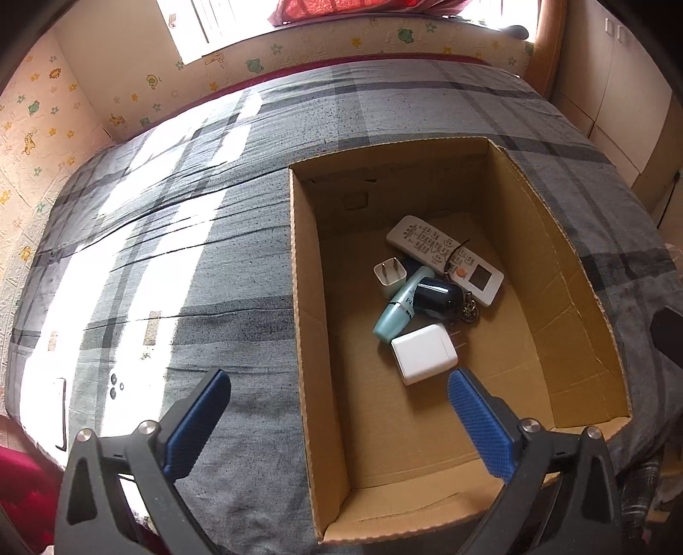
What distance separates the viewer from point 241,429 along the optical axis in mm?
226

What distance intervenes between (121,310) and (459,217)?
1.720 ft

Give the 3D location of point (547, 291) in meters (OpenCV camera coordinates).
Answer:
(0.191, -0.004, 0.183)

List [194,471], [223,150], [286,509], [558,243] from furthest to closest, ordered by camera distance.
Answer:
[223,150] > [194,471] > [286,509] > [558,243]

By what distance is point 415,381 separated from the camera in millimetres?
210

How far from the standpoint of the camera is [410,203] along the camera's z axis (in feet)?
0.934

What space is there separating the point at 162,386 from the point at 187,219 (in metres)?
0.286

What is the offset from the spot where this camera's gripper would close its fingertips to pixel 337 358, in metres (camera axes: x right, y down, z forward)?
(0.001, 0.026, 0.120)

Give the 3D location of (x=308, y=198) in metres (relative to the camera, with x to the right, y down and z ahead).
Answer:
(-0.028, -0.097, 0.252)

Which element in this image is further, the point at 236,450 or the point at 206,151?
the point at 206,151

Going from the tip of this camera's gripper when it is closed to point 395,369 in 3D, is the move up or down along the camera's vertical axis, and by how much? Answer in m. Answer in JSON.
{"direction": "down", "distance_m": 0.035}

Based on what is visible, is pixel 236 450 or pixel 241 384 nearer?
pixel 236 450

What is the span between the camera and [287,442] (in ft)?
0.700

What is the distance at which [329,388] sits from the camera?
17.2 centimetres

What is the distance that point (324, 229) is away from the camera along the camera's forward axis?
30.6 centimetres

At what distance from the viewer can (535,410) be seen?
187mm

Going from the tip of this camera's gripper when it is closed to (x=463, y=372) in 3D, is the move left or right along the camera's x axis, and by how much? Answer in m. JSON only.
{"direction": "right", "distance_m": 0.054}

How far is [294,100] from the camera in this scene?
0.534m

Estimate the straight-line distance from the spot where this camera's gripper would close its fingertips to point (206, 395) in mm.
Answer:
66

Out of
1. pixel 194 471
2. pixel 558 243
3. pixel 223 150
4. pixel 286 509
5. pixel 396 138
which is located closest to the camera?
pixel 558 243

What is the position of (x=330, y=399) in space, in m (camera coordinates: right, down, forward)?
(-0.005, 0.070, 0.168)

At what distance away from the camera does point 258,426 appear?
227 millimetres

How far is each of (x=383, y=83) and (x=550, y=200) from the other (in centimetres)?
50.8

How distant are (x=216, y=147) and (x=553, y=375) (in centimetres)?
72.8

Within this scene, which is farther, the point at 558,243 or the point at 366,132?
the point at 366,132

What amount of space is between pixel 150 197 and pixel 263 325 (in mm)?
472

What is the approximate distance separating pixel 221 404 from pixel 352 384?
156 mm
